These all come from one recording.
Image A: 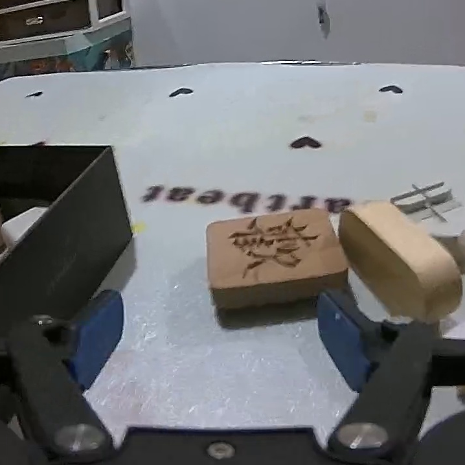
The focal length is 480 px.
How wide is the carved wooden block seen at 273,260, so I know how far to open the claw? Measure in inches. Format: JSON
{"answer_in": 2.9}
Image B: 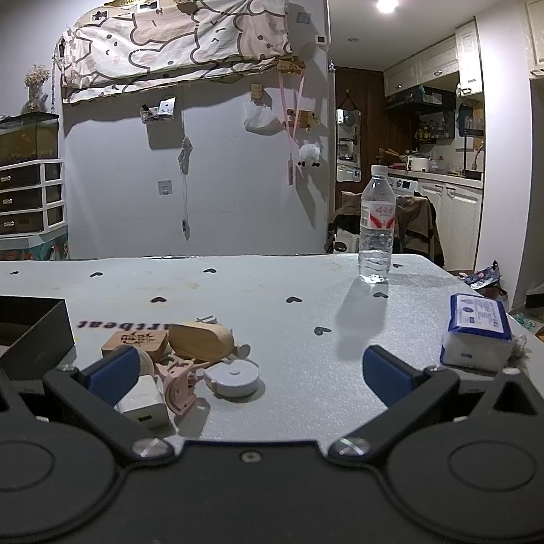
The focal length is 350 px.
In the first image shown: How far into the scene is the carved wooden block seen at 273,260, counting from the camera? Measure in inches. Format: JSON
{"answer_in": 10.1}
